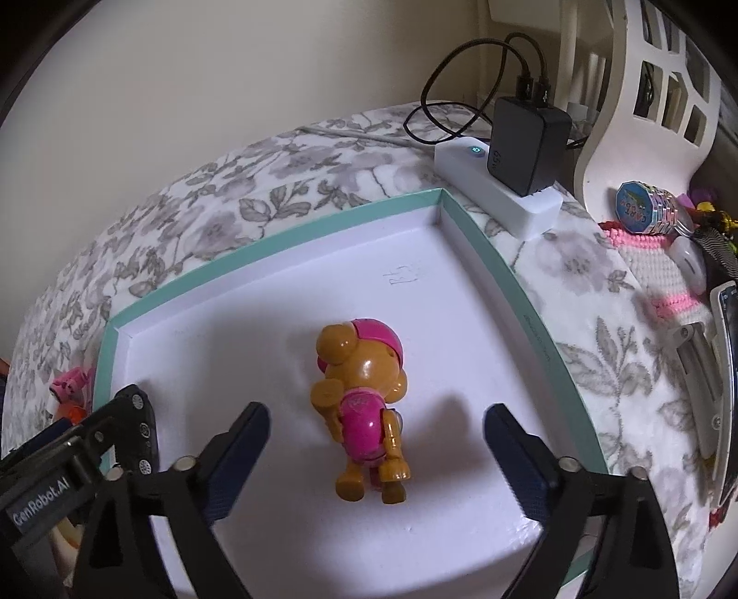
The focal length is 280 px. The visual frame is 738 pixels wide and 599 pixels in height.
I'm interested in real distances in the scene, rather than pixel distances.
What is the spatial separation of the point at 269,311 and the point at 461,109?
39.5cm

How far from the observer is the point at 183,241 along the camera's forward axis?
0.239m

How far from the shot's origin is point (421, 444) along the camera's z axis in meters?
0.128

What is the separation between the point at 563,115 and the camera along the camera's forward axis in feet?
0.368

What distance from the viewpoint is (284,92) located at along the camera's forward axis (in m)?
0.311

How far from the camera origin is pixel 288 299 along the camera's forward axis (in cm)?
17.9

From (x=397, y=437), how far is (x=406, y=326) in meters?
0.071

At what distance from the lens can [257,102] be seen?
1.016 feet

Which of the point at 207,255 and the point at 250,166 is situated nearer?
the point at 207,255

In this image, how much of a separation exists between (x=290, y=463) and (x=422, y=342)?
0.097 m

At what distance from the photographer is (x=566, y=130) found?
120mm

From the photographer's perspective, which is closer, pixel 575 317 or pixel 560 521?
pixel 560 521

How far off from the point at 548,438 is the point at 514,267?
11.2 cm

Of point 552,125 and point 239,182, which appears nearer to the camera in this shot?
point 552,125

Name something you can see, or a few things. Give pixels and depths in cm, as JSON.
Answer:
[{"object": "shallow tray", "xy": [286, 239], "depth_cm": 17.5}]

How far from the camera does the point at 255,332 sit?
0.171m

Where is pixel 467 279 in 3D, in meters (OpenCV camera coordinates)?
(0.058, -0.028, 0.170)

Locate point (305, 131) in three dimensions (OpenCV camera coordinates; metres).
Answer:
(-0.097, -0.275, 0.326)
